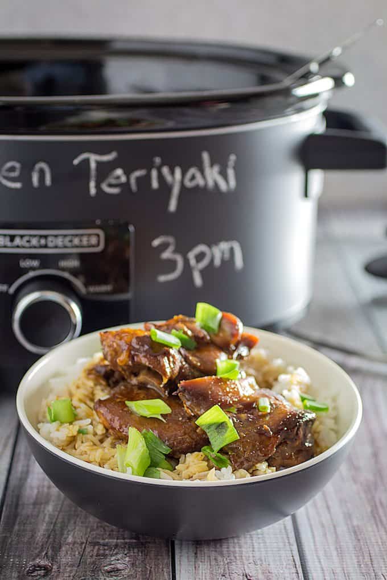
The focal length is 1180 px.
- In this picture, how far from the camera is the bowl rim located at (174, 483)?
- 20.5 inches.
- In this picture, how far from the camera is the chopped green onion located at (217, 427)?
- 21.4 inches.
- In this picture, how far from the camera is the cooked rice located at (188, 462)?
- 21.7 inches.
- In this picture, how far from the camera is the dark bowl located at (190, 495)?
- 20.5 inches.
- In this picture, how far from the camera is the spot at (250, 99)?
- 25.4 inches.
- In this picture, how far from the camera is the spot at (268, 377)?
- 24.8 inches.
